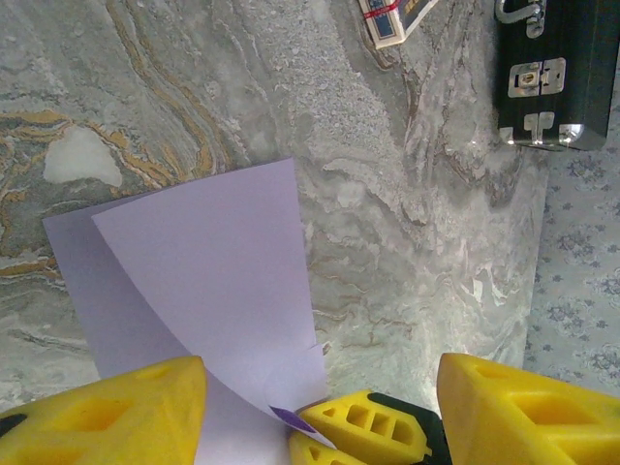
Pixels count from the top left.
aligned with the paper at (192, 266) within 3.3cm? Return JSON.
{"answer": false}

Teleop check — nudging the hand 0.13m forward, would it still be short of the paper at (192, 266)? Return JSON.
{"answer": false}

